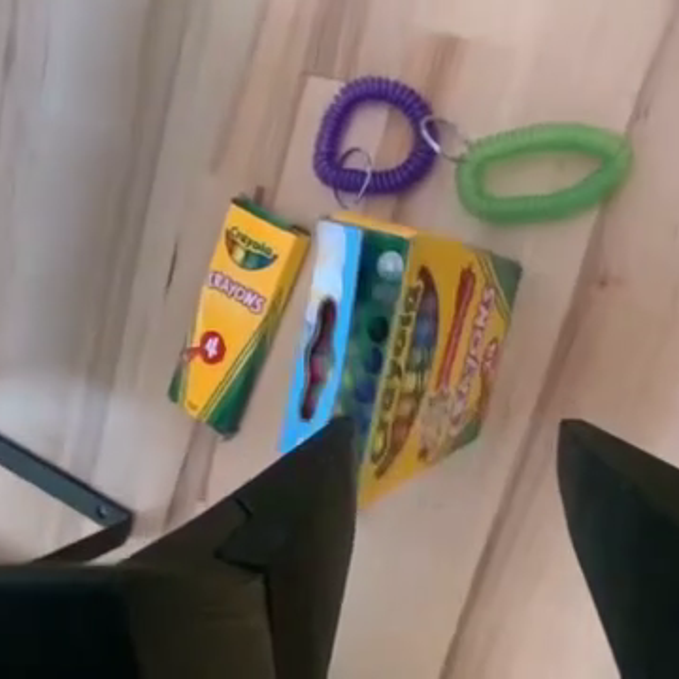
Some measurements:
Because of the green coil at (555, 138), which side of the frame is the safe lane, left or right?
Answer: left
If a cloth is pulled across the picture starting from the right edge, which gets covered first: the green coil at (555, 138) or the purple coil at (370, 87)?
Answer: the green coil
